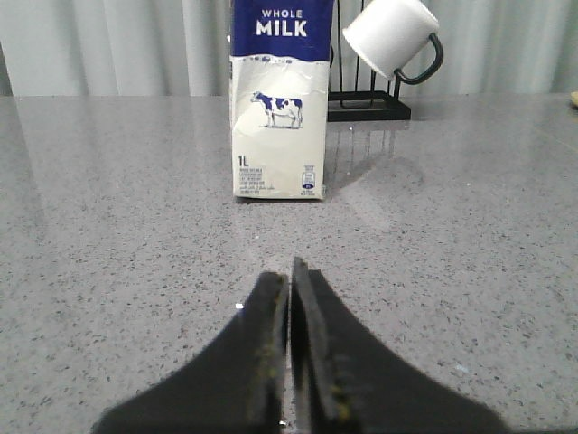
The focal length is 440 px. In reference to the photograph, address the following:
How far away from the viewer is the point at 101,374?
20.1 cm

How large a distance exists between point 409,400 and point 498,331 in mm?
191

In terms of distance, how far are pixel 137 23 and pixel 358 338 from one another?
733mm

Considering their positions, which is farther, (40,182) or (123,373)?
(40,182)

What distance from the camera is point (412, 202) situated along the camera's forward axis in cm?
36.5

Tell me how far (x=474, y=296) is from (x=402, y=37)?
14.61 inches

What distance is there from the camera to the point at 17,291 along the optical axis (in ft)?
0.841

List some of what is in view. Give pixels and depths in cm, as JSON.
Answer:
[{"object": "milk", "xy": [278, 99], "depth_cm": 32.9}, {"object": "black handle", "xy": [437, 57], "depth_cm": 54.3}, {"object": "black rack", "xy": [367, 108], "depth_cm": 64.1}]

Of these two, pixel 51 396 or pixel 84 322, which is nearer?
pixel 51 396

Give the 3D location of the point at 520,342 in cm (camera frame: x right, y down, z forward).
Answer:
(11.3, 7.1, 21.9)

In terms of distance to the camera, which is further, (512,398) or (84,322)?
(84,322)

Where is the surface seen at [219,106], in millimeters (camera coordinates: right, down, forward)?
(-108, -140, 683)

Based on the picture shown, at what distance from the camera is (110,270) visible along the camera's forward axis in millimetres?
275

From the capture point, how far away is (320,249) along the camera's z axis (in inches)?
11.76

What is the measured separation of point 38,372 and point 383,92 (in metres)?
0.606

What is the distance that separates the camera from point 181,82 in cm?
75.8

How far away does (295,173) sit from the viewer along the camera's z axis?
1.155ft

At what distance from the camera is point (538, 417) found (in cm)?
18.0
